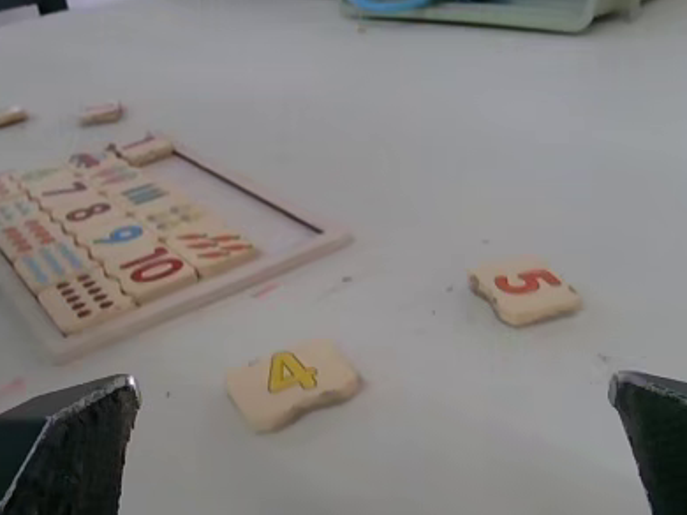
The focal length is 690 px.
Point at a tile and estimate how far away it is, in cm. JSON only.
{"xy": [302, 378], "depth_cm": 20.8}
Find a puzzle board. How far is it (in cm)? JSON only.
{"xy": [13, 237], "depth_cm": 31.3}
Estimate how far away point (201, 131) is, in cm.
42.3
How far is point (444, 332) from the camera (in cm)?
23.0
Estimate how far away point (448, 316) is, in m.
0.24
